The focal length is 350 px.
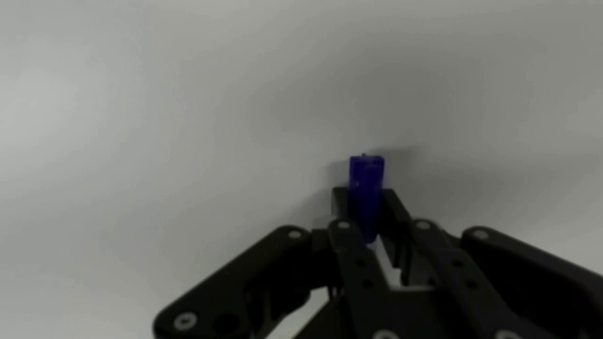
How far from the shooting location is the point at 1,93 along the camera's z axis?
0.567ft

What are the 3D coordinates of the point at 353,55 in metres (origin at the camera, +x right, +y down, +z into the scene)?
(0.022, -0.052, 0.155)

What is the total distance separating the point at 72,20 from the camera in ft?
0.52

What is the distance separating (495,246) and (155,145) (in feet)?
0.52

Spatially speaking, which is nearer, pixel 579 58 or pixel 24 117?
pixel 579 58

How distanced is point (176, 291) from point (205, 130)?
10.2cm

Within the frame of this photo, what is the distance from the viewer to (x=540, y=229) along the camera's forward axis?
0.18 metres

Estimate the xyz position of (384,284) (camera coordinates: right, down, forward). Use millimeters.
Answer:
(21, 29, 90)

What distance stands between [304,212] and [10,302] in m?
0.20

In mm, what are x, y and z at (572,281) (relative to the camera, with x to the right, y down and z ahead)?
(75, 31, 97)

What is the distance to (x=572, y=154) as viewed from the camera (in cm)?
16.3

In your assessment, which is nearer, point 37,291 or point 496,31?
point 496,31

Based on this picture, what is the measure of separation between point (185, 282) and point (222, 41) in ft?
0.45

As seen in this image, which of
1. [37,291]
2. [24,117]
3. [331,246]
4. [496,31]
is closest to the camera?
[331,246]

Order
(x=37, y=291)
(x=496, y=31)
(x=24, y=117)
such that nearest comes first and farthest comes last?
(x=496, y=31) < (x=24, y=117) < (x=37, y=291)

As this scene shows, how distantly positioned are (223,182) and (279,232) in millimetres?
69

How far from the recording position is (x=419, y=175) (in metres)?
0.17

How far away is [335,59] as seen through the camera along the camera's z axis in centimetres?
15.7

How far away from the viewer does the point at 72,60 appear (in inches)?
6.50

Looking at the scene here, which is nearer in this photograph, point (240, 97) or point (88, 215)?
point (240, 97)

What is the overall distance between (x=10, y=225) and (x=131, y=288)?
0.08m

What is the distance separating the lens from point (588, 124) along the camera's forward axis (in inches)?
6.23

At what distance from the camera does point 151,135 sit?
175 mm
